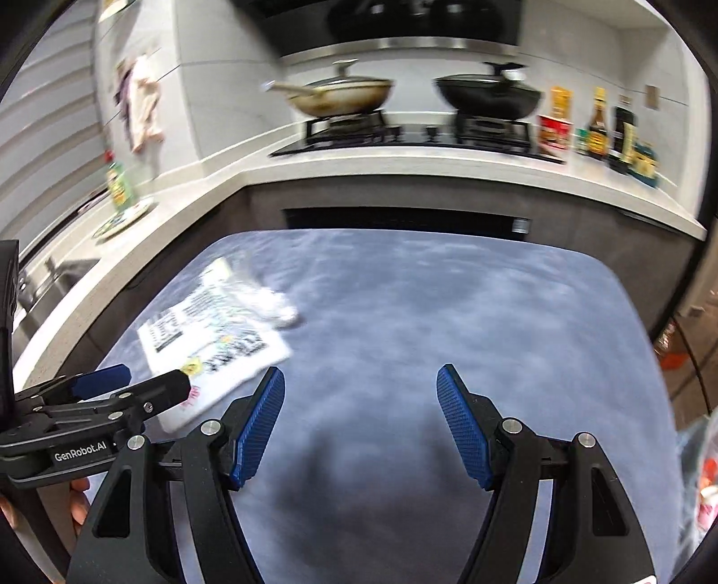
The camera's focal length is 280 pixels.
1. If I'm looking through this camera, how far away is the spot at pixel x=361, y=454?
Maybe 16.8 centimeters.
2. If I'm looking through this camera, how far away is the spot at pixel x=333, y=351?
Maybe 24.0 centimeters.
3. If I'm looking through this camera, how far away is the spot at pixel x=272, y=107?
Maybe 83.2 centimeters.
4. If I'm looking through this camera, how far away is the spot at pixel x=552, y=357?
Maybe 19.9 centimeters.
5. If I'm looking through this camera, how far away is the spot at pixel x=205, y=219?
Maybe 50.9 centimeters.
